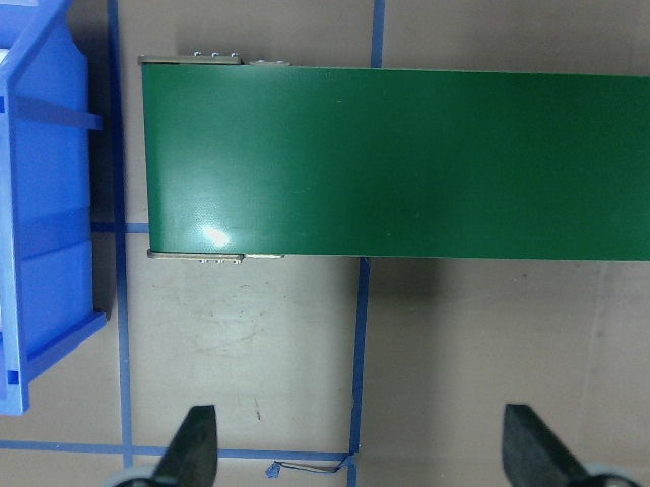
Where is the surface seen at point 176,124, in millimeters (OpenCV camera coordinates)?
(-120, -97, 375)

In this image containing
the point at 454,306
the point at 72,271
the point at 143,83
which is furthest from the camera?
the point at 454,306

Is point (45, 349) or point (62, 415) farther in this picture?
point (62, 415)

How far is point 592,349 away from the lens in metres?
0.48

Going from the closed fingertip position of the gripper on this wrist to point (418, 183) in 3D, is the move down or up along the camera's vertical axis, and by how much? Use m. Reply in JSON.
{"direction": "up", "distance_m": 0.108}

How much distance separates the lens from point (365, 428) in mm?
497

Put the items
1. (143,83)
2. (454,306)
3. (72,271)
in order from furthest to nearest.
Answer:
(454,306) → (72,271) → (143,83)

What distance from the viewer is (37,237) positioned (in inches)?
14.18

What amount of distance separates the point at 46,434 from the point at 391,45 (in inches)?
20.75

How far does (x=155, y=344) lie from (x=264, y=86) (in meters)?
0.28

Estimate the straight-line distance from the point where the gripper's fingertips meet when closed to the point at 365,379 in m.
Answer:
0.34

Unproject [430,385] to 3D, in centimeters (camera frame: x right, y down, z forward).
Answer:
(10.6, 14.5, 48.9)

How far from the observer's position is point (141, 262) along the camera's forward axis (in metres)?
0.46

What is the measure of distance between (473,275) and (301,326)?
0.18 m

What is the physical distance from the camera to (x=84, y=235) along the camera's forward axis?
43.9cm

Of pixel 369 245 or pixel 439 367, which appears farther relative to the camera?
pixel 439 367

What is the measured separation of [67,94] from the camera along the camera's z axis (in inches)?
15.35

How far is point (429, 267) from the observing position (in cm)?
46.7

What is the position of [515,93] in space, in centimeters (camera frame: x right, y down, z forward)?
(14.9, -12.0, 37.3)

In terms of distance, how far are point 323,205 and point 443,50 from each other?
188 millimetres

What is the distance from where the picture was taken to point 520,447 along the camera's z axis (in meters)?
0.13

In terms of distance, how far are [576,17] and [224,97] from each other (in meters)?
0.33

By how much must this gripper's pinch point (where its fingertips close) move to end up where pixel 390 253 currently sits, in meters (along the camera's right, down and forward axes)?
(0.040, -0.051, 0.233)

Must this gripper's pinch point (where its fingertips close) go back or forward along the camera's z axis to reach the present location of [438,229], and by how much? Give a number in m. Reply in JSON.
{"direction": "forward", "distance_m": 0.230}

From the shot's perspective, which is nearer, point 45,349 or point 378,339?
point 45,349

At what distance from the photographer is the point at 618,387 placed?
49.2cm

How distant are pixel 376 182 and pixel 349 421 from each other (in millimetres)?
263
